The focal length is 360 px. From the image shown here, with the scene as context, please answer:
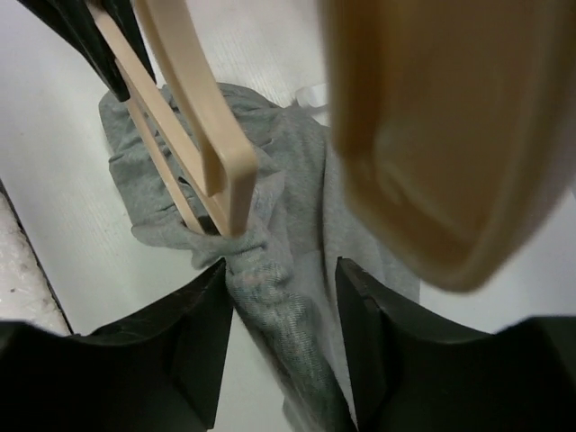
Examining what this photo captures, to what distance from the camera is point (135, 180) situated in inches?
16.37

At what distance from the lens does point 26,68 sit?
423mm

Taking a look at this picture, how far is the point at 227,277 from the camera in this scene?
131mm

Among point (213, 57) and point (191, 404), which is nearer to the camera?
point (191, 404)

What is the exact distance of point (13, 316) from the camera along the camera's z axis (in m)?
0.396

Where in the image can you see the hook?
(433,135)

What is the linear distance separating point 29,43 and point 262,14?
0.292 metres

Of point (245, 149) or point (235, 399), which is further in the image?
point (235, 399)

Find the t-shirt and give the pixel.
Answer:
(270, 269)

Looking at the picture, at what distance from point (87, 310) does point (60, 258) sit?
0.222 ft

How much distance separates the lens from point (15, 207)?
1.336 feet

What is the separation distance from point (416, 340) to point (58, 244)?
1.493 feet

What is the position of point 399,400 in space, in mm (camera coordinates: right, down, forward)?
(21, 35, 66)

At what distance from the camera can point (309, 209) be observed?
413mm

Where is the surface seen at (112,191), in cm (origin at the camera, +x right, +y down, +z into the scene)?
(-20.9, -2.8, 42.6)

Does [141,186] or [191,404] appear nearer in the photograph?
[191,404]

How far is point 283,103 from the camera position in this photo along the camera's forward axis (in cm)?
47.1

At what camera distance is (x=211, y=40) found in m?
0.463

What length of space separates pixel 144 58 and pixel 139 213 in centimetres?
29.9
